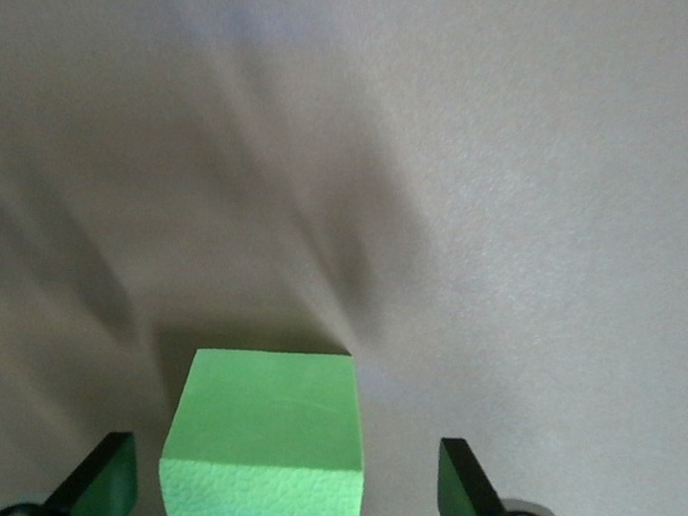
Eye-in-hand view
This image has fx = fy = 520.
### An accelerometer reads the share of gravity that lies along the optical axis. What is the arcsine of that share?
67°.

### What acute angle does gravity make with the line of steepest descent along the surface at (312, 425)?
1°.

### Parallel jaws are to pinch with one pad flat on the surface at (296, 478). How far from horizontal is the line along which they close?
88°.

